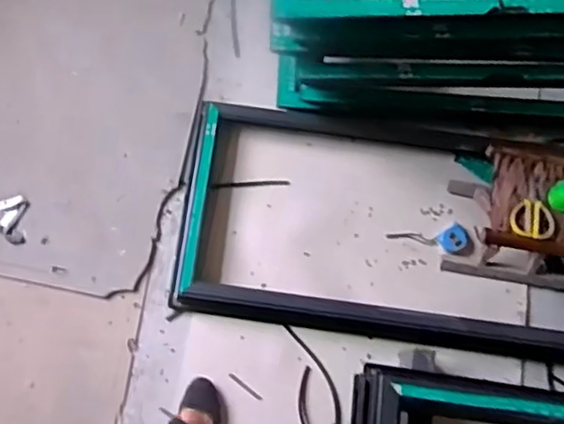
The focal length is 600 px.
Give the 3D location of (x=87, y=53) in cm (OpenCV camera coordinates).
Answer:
(-56.2, -45.8, 171.7)

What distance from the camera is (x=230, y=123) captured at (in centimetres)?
165.3

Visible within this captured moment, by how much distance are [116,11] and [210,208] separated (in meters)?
0.690

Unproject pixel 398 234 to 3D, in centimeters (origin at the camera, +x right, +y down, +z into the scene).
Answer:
(31.1, 6.3, 167.5)

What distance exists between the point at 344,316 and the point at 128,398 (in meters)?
0.595

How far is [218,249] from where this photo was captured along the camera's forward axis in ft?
5.191

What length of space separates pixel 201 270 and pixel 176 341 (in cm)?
19.4

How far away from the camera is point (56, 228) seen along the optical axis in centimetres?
155.2

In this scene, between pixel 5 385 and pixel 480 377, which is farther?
pixel 480 377

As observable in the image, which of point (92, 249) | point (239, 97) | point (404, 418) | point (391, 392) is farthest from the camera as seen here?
point (239, 97)

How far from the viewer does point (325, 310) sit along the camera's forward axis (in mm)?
1585

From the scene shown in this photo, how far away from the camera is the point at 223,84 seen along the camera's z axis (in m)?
1.768

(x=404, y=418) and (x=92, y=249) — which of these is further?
(x=92, y=249)

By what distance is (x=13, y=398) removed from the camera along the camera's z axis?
4.585 feet

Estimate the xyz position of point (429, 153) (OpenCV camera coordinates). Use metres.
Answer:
(0.417, -0.163, 1.798)

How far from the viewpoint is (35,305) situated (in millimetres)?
1470

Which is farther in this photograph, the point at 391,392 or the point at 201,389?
the point at 201,389

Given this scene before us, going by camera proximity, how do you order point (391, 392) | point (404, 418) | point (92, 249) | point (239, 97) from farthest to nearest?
point (239, 97) → point (92, 249) → point (404, 418) → point (391, 392)

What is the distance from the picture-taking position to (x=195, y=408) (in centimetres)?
141.4

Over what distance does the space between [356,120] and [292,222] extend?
354 millimetres

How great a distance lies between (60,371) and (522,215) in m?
1.163

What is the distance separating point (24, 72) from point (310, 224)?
91.4 cm

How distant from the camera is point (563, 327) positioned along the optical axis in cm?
164.7
